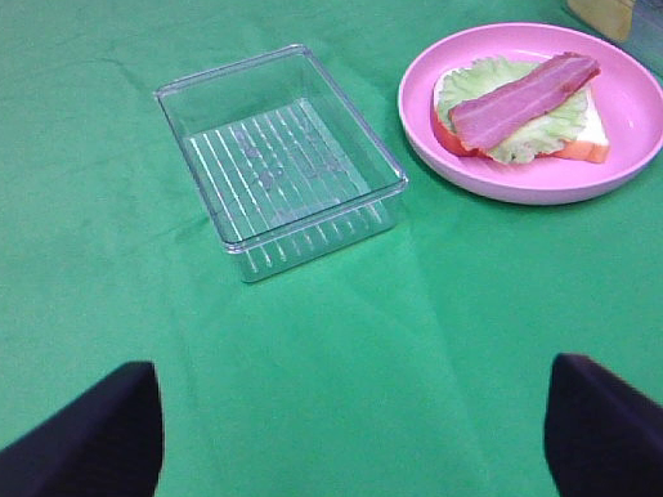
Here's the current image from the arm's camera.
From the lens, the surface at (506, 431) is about 367 mm away.
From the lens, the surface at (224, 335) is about 420 mm away.
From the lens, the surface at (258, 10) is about 668 mm away.
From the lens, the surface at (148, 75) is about 608 mm away.
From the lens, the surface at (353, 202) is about 422 mm away.
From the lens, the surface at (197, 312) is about 433 mm away.
